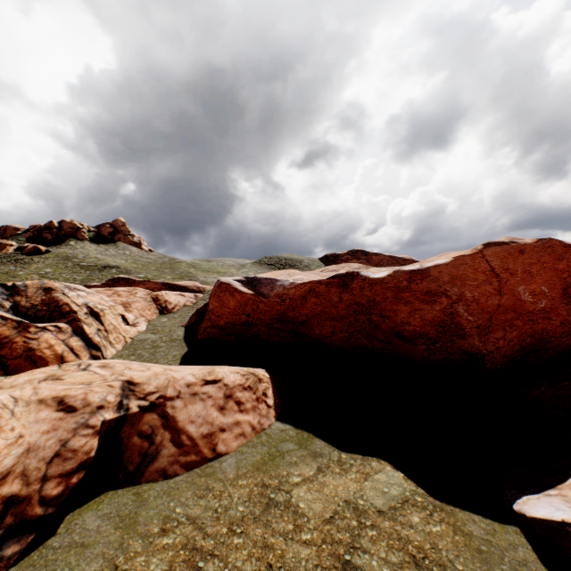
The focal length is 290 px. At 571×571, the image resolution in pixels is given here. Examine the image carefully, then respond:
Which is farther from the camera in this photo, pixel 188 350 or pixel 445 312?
pixel 188 350

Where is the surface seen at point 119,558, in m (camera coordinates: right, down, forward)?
(-4.78, 7.85, 8.20)

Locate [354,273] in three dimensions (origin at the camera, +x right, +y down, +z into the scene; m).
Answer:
(4.83, -0.84, 19.95)

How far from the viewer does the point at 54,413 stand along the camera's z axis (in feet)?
33.2

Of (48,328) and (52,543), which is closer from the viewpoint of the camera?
(52,543)

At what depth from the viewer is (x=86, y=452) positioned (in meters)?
9.94

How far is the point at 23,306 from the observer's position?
19.6 metres

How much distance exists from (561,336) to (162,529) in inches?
966

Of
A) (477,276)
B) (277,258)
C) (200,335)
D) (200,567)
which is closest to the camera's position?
(200,567)

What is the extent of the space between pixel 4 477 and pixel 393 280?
755 inches

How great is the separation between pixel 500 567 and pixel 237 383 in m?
11.6

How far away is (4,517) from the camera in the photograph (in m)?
8.00

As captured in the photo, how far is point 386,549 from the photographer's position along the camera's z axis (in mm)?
8742

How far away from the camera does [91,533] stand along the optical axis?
877 cm

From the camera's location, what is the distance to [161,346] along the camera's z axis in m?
23.8

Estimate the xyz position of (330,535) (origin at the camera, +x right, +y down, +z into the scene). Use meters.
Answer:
(1.44, 7.99, 9.12)

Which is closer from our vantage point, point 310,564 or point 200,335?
point 310,564

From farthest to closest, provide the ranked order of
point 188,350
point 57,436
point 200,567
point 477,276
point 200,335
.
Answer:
point 200,335 > point 188,350 > point 477,276 > point 57,436 > point 200,567

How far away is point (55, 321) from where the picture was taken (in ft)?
65.4

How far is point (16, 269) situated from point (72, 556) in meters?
54.1

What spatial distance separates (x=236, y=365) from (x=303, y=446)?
8.95 metres

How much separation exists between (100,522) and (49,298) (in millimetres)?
17467

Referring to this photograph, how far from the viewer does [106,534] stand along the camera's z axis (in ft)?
28.8
